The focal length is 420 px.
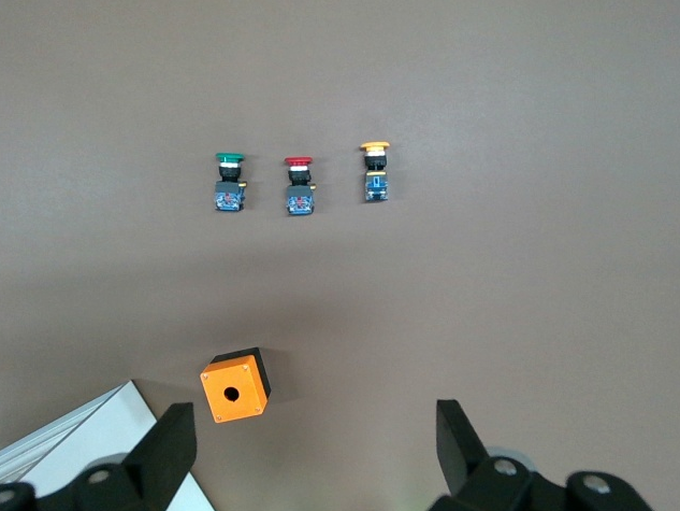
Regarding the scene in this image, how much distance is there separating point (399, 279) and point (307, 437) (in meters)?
0.294

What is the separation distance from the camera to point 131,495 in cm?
9.6

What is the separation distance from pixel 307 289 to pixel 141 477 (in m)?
0.506

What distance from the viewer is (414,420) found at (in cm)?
64.7

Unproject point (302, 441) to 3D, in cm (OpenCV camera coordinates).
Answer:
(-6.0, 29.7, 66.1)

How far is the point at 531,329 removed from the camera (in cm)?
61.6

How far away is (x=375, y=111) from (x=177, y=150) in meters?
0.284

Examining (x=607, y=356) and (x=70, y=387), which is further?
(x=70, y=387)

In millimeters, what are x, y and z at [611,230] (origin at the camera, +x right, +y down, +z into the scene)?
(389, -35, 587)

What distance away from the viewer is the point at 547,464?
0.652m

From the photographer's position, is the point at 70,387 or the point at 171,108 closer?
the point at 171,108

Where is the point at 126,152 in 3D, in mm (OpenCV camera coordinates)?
(-306, -147, 593)

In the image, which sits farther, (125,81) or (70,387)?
(70,387)

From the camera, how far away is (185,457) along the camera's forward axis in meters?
0.142

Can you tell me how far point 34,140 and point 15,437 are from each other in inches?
18.78

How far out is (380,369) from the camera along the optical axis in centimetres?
63.5

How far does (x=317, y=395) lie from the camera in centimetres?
64.7

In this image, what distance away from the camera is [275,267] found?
61.5 centimetres

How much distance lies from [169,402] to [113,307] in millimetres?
174

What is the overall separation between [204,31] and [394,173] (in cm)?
32.2

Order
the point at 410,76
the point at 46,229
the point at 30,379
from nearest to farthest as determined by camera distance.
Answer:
the point at 410,76 → the point at 46,229 → the point at 30,379

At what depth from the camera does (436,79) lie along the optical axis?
562 mm

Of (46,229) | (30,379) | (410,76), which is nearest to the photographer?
(410,76)
